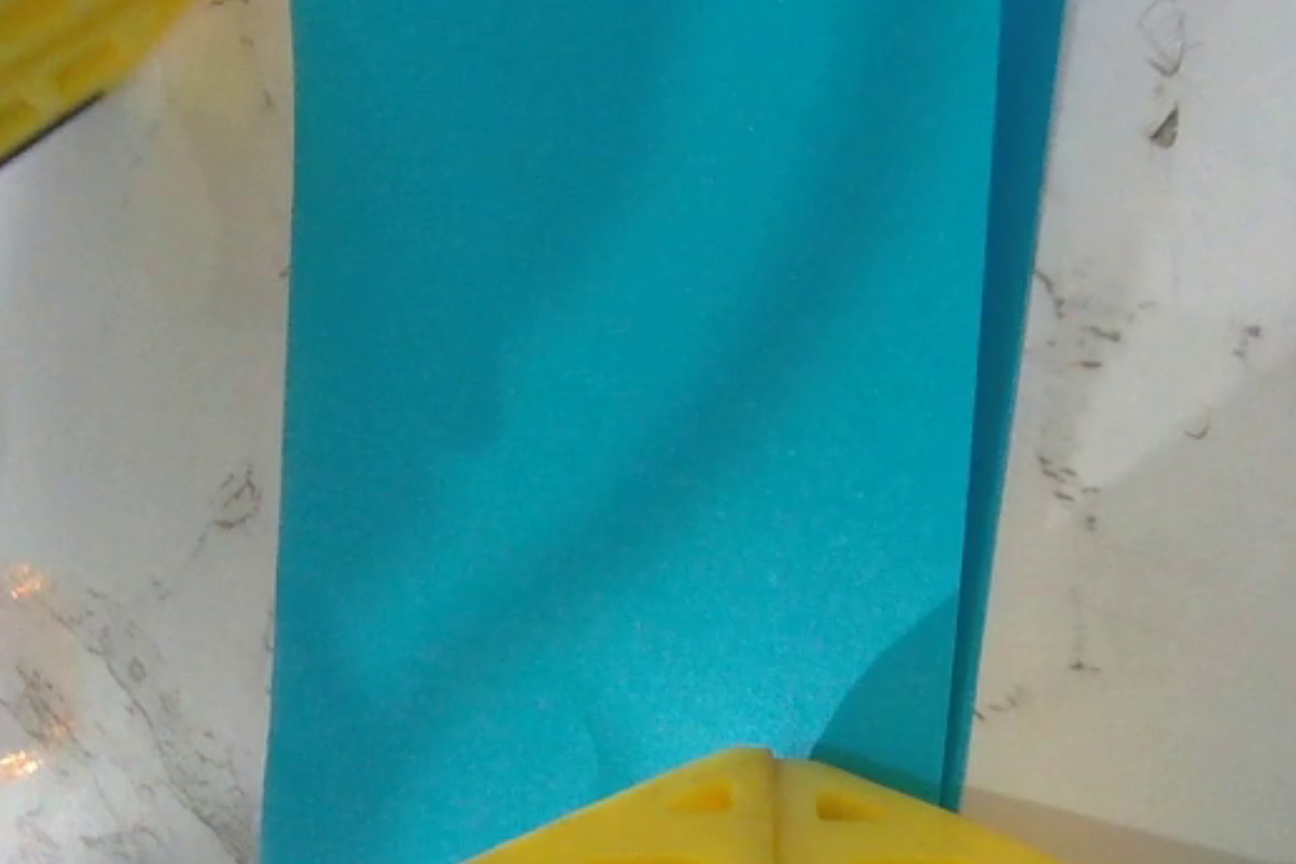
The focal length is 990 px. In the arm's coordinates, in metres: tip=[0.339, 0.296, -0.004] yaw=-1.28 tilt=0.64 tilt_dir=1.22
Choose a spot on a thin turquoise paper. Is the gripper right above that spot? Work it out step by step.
Thin turquoise paper: at (644, 114)
Where the gripper would land: (781, 806)
Error right in the image ≈ -0.008 m
Error up in the image ≈ 0.063 m
Image right, in the arm's axes = (cos(yaw), sin(yaw)) = (cos(-1.28), sin(-1.28)) = (0.287, -0.958)
Image up, in the arm's axes = (-sin(yaw), cos(yaw)) = (0.958, 0.287)
Move = error right * image right + error up * image up = -0.008 * (0.287, -0.958) + 0.063 * (0.958, 0.287) = (0.058, 0.026) m
Goal = tip + move = (0.339, 0.296) + (0.058, 0.026) = (0.397, 0.322) m
Distance to move = sqrt(0.058^2 + 0.026^2) = 0.064 m
Lined up (within 0.02 m)? 0.064 >= 0.02, so no
